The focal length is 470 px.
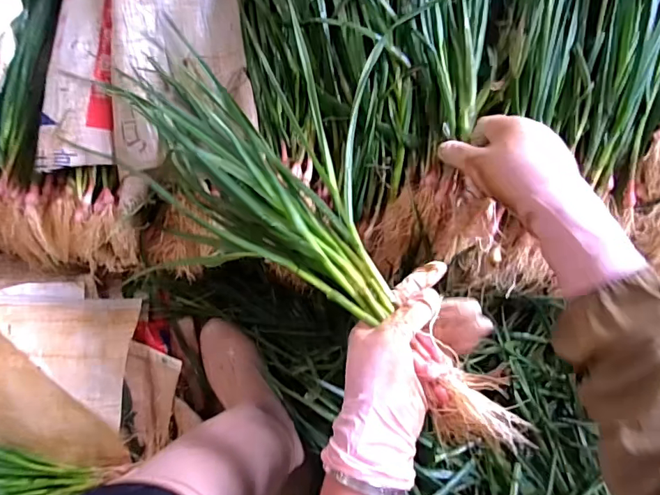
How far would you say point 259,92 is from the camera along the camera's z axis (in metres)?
0.566

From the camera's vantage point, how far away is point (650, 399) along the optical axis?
306mm

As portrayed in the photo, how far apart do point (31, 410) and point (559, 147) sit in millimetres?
740

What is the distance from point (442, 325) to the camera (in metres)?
0.409

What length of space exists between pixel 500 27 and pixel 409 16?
104 millimetres

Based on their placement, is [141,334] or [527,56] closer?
[527,56]

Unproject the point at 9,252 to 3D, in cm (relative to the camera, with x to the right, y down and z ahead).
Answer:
(-50.4, 0.7, 70.8)

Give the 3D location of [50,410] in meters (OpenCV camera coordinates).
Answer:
(-0.396, 0.231, 0.641)

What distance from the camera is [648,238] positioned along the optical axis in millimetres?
568

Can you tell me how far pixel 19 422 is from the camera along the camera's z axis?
0.654 meters

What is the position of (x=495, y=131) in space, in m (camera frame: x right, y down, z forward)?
(0.155, -0.109, 0.448)

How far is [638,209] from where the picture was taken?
1.848 ft

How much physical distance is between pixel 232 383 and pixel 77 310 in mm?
256

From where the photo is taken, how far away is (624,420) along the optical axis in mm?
315

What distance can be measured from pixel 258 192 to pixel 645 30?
435mm

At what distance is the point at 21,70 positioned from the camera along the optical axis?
63.2cm

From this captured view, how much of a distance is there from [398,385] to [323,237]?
0.477 feet

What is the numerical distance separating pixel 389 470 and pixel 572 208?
0.791 feet

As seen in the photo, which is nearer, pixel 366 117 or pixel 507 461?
pixel 366 117

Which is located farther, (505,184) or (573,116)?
(573,116)

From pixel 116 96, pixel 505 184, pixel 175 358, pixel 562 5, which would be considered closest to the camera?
pixel 505 184

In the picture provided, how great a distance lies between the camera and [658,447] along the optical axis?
0.986 feet

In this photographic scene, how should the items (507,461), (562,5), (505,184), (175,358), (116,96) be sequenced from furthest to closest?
(175,358), (507,461), (116,96), (562,5), (505,184)
